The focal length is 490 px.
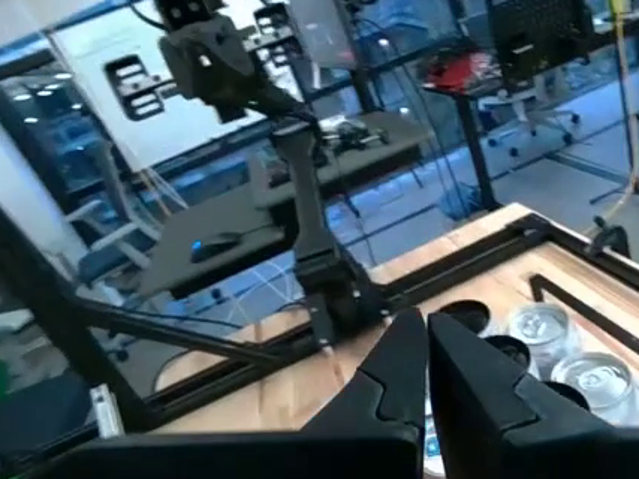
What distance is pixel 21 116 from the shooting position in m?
3.53

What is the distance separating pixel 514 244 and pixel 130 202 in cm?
288.0

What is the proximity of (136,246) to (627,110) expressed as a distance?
113.60 inches

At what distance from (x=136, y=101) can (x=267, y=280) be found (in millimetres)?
2691

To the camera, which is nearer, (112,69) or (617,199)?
(112,69)

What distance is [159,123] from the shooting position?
338.4cm

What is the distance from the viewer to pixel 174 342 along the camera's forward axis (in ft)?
2.48

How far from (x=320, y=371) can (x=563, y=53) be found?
2226mm

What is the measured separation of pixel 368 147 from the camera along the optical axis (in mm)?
1212

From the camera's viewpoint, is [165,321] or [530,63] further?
[530,63]

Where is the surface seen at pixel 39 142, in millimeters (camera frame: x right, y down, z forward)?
(-1880, -656, 3589)

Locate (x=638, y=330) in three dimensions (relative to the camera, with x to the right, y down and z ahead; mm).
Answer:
(390, 111, 542)

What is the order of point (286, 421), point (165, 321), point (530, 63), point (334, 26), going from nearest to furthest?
point (286, 421) → point (165, 321) → point (334, 26) → point (530, 63)

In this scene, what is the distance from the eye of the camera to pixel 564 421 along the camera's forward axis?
56mm

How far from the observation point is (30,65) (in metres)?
3.44

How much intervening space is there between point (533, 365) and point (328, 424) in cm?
29.7

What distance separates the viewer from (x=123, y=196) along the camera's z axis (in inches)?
125.25

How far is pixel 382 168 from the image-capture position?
1156 millimetres

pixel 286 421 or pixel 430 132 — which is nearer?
pixel 286 421

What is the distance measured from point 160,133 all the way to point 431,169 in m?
1.92

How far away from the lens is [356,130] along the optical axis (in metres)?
1.34

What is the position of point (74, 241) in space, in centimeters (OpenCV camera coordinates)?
(-159.5, 1.7, 343.9)

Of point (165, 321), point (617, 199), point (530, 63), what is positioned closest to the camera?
point (165, 321)
